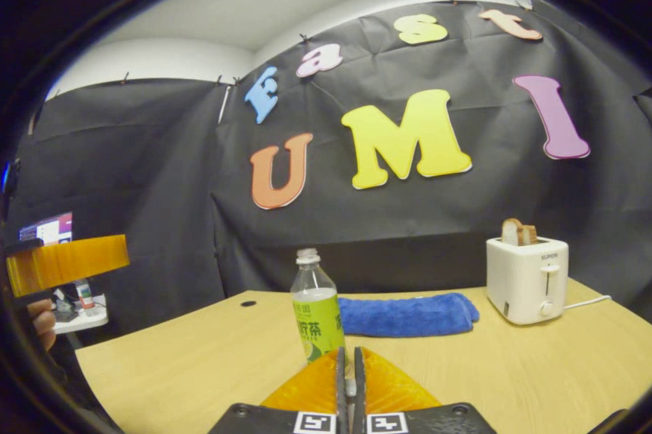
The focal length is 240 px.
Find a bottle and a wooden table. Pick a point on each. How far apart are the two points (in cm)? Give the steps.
Bottle: at (317, 314), depth ≈ 28.4 cm
Wooden table: at (185, 380), depth ≈ 27.1 cm
Gap in the image plane ≈ 30.0 cm
Depth gap = 28.4 − 27.1 = 1.3 cm
Total distance = √(gap in the image plane² + depth gap²) = √(30.0² + 1.3²) = 30.0 cm
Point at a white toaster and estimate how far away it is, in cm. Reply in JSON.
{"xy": [527, 280], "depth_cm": 32.4}
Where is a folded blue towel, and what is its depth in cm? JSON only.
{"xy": [406, 315], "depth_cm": 47.9}
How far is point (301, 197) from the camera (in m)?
0.799
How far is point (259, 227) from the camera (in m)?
0.887
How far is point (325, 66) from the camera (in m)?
0.743
